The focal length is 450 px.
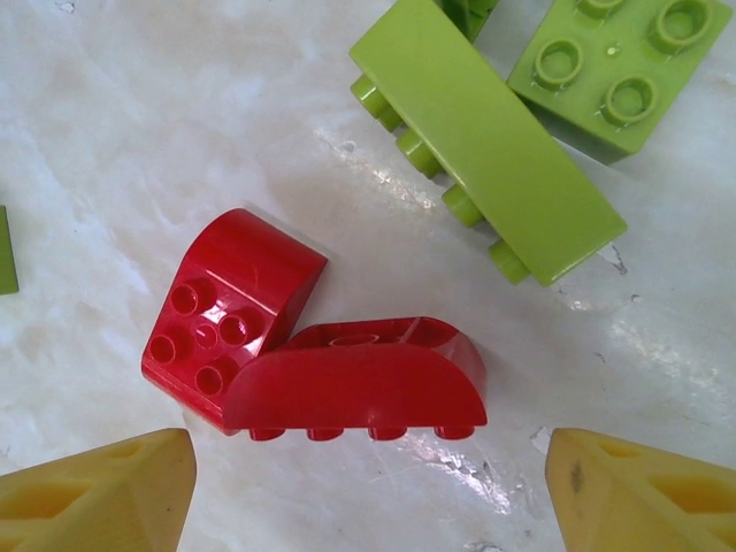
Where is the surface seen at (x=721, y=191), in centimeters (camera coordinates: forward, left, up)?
(10.7, -8.4, 2.1)

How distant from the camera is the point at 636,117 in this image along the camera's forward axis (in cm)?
8.9

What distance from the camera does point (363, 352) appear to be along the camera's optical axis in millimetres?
97

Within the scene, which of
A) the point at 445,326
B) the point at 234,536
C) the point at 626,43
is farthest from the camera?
the point at 234,536

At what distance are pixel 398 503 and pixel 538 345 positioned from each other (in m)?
0.06

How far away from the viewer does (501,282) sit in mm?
121

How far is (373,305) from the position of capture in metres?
0.13

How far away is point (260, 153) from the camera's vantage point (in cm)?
13.4

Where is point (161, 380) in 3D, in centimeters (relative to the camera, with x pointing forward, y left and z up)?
(12.8, 5.9, -2.8)

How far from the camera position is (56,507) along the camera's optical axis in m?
0.07

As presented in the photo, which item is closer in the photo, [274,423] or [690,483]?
[690,483]

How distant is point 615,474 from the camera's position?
70 millimetres

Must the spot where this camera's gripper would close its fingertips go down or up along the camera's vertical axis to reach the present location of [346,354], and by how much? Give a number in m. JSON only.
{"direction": "up", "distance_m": 0.019}

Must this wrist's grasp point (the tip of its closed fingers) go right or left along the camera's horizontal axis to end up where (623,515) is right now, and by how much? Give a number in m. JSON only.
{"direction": "right", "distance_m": 0.038}

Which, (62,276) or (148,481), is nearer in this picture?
(148,481)

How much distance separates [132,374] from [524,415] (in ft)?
0.42

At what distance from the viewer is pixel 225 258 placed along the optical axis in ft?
0.40

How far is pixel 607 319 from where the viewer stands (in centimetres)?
11.6

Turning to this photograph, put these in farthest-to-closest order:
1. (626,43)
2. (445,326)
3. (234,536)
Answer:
(234,536)
(445,326)
(626,43)

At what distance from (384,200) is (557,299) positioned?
53 mm

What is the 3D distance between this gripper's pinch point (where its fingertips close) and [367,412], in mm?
9

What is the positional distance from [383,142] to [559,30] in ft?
0.16

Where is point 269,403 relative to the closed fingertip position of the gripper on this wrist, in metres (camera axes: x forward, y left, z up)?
(0.013, 0.024, 0.007)

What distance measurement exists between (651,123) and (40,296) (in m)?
0.19

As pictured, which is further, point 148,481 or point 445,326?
point 445,326

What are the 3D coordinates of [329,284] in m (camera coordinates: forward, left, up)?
(0.133, 0.011, -0.001)

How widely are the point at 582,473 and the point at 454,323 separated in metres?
0.05
